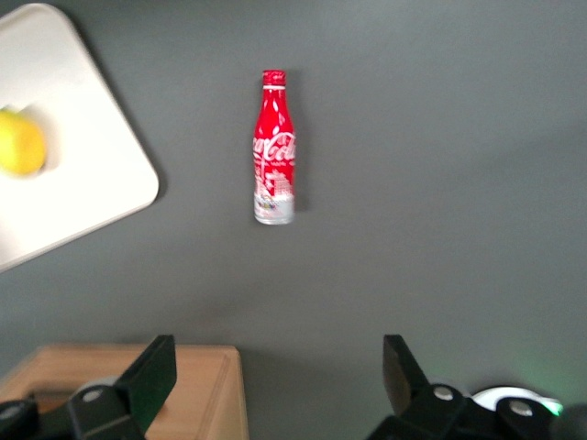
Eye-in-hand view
Tell me the distance from the viewpoint to the bottle. [millimeters] Format: JSON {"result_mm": 411}
Guess how far the spot at (x=182, y=49) is from the lens. [millimeters] Format: JSON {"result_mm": 421}
